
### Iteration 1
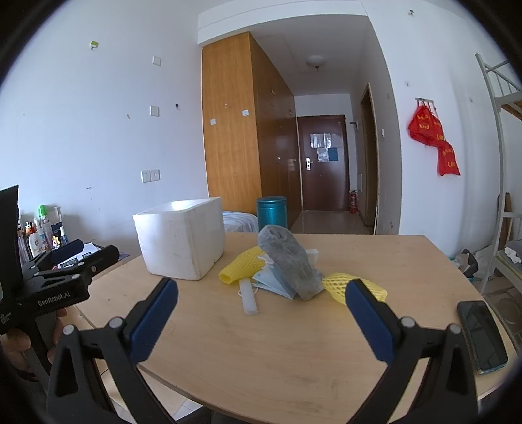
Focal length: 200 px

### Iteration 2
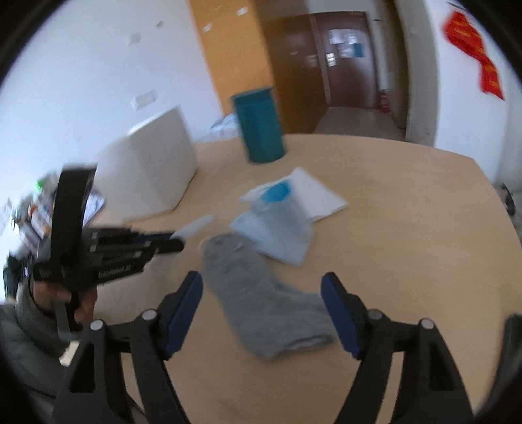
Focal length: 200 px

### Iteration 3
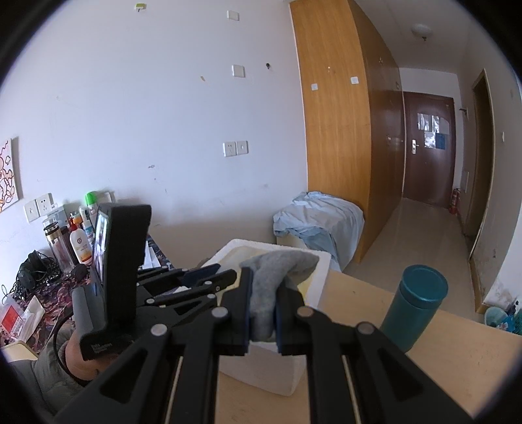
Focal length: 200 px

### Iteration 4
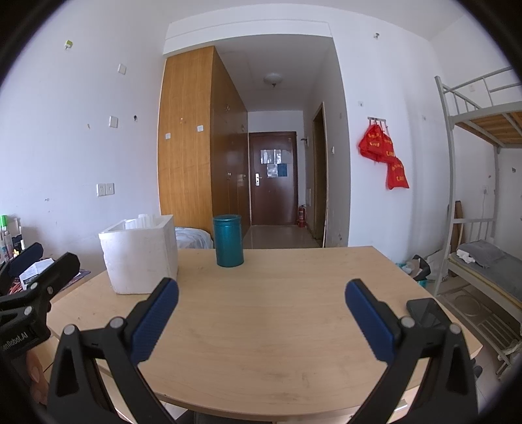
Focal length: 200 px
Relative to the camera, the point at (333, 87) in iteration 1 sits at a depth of 306cm.
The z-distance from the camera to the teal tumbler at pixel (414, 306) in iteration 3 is 20cm.
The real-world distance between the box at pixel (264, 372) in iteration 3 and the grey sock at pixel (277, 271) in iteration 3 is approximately 18cm.
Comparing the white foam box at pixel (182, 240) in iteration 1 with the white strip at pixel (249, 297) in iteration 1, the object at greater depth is the white foam box.
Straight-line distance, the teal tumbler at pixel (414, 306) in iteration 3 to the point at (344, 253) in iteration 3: 124cm.
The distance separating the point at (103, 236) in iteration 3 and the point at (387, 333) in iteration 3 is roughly 40cm.
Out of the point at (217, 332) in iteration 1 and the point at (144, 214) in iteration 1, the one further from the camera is the point at (144, 214) in iteration 1.
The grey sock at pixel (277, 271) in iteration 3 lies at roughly 10cm from the camera.
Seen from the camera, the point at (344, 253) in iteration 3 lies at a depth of 137cm.
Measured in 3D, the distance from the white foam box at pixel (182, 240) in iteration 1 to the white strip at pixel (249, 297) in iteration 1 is 19cm.
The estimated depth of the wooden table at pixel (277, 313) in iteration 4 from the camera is 36cm.
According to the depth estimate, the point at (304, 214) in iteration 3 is 145cm from the camera.
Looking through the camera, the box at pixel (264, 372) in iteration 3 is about 19cm away.
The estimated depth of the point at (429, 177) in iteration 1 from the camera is 121cm.
